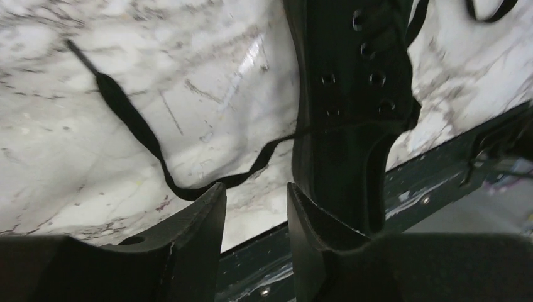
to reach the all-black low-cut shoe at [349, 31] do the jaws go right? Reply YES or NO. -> YES.
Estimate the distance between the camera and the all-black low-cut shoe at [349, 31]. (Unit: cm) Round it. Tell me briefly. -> Looks like 14 centimetres.
